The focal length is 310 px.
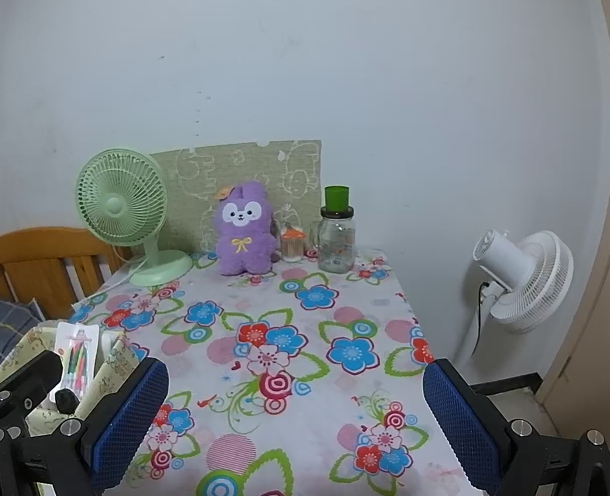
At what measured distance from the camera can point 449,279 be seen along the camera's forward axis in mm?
858

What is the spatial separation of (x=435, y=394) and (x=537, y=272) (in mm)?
733

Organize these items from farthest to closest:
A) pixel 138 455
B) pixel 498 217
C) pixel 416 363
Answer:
pixel 498 217 → pixel 416 363 → pixel 138 455

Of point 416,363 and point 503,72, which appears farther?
point 503,72

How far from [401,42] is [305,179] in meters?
0.44

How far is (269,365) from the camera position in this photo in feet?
1.40

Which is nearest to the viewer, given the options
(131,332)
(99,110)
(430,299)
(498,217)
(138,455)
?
(138,455)

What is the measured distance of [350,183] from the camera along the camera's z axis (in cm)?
75.7

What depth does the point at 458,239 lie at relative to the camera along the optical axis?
809mm

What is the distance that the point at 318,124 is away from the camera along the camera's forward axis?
70.0 centimetres

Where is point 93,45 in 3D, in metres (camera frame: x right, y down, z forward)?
(-0.578, -0.586, 0.572)

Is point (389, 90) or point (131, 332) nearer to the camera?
point (131, 332)

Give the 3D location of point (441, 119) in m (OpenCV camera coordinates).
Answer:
(0.346, -0.331, 0.685)

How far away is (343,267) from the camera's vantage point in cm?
68.2

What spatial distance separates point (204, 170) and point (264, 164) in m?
0.15

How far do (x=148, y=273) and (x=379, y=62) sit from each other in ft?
2.46

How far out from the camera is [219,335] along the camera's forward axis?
492 millimetres

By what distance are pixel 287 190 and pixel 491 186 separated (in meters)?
0.57

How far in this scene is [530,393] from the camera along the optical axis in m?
1.05

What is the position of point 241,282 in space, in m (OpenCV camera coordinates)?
(-0.138, 0.074, 0.663)

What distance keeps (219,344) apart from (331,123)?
1.796 ft

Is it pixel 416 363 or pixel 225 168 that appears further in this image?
pixel 225 168

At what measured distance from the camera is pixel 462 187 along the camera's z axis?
2.463ft
